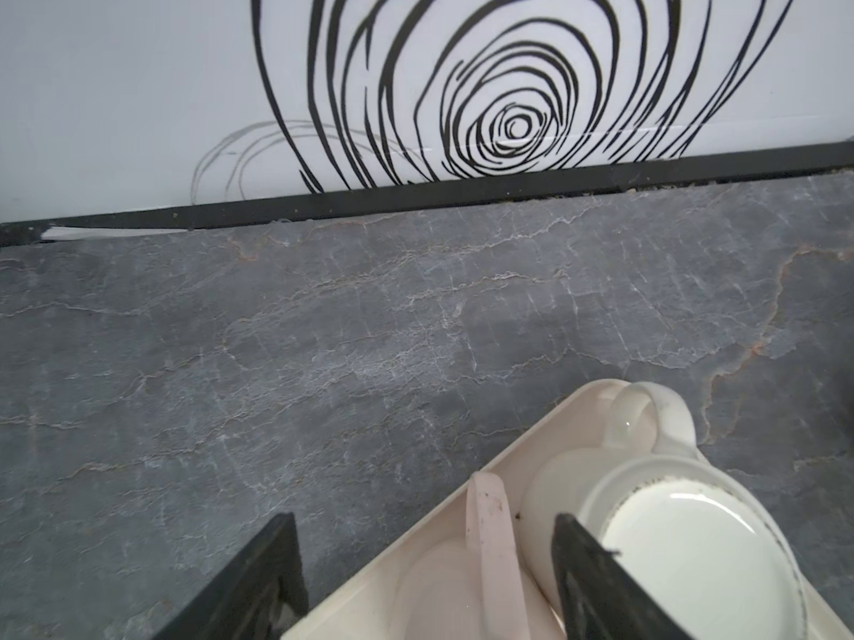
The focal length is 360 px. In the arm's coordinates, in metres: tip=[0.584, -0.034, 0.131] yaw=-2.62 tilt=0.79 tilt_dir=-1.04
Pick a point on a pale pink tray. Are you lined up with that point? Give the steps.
Pale pink tray: pixel (350, 614)
Spot straight below the gripper: (421, 490)
Offset right in the image: about -0.038 m
Offset up in the image: about -0.056 m
Image right, in the arm's axes = (cos(yaw), sin(yaw)) = (cos(-2.62), sin(-2.62)) = (-0.867, -0.498)
Image up, in the arm's axes = (-sin(yaw), cos(yaw)) = (0.498, -0.867)
Move = offset right * image right + offset up * image up = -0.038 * (-0.867, -0.498) + (-0.056) * (0.498, -0.867) = (0.005, 0.067) m
Target = tip + move = (0.584, -0.034) + (0.005, 0.067) = (0.589, 0.033) m
Length of the move = sqrt(0.005^2 + 0.067^2) = 0.067 m
Lined up (within 0.02 m)? 0.067 >= 0.02, so no
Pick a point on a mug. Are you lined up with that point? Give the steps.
Mug: pixel (692, 536)
Spot straight below the gripper: (421, 490)
Offset right in the image: about 0.095 m
Offset up in the image: about -0.007 m
Image right, in the arm's axes = (cos(yaw), sin(yaw)) = (cos(-2.62), sin(-2.62)) = (-0.867, -0.498)
Image up, in the arm's axes = (-sin(yaw), cos(yaw)) = (0.498, -0.867)
Move = offset right * image right + offset up * image up = 0.095 * (-0.867, -0.498) + (-0.007) * (0.498, -0.867) = (-0.086, -0.041) m
Target = tip + move = (0.584, -0.034) + (-0.086, -0.041) = (0.498, -0.075) m
Length of the move = sqrt((-0.086)^2 + (-0.041)^2) = 0.095 m
Lined up (within 0.02 m)? 0.095 >= 0.02, so no
